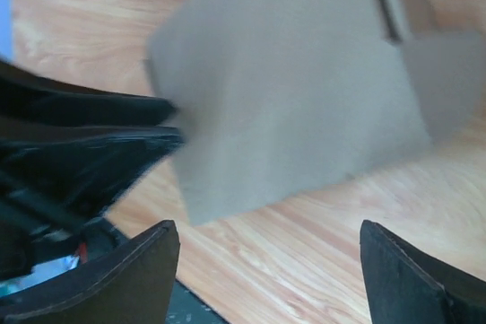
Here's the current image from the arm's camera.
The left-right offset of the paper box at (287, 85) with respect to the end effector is 15 millimetres right.
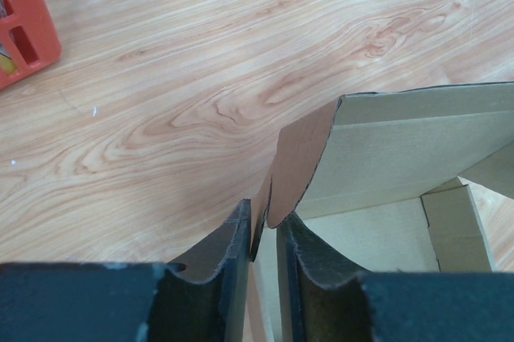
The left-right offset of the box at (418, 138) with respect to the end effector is 75 millimetres right.
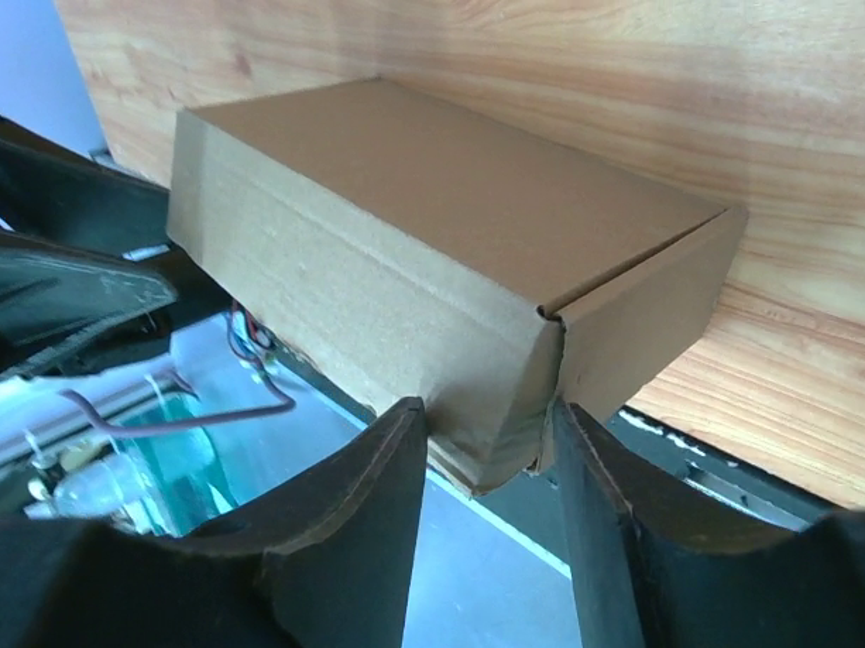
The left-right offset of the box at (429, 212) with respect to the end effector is 13 millimetres left.
